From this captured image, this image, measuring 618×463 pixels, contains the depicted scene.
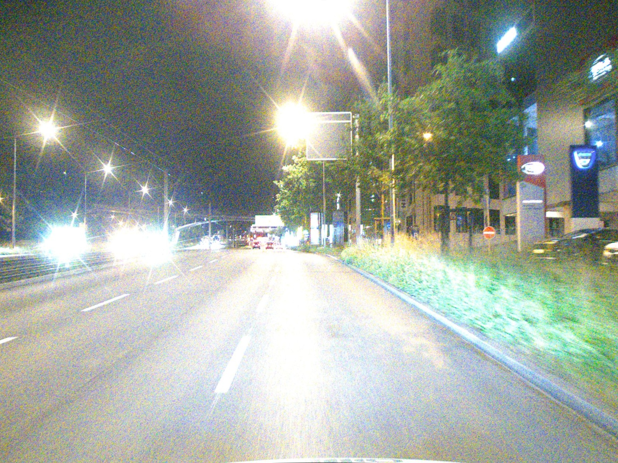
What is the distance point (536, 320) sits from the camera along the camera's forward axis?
7.92 metres

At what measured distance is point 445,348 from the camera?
27.2ft

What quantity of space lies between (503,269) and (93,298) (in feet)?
28.4

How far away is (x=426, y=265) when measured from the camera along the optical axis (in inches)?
583

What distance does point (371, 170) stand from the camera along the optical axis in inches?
1020

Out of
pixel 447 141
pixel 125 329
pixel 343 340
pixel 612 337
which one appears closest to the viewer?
pixel 612 337

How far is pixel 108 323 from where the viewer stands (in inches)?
401

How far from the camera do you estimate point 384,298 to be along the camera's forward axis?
14.7 metres

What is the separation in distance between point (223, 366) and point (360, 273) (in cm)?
1678

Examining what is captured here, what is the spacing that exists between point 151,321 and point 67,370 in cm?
367

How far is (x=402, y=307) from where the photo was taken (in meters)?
13.0

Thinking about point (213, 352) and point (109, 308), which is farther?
point (109, 308)

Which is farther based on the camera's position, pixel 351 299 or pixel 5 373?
pixel 351 299

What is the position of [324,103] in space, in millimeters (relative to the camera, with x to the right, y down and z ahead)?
(794, -6413, 32648)

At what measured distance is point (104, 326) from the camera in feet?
32.5

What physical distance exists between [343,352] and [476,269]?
187 inches

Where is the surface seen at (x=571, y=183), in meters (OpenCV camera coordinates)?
(11.07, -1.93, 26.14)

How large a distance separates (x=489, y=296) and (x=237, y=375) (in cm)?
490

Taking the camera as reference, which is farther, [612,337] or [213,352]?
[213,352]

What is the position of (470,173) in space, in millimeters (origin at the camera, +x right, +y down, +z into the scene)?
(4355, -1486, 16728)

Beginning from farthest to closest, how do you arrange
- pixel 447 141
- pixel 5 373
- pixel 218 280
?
pixel 218 280
pixel 447 141
pixel 5 373

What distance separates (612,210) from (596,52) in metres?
35.7

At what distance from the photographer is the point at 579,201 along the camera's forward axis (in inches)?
1026
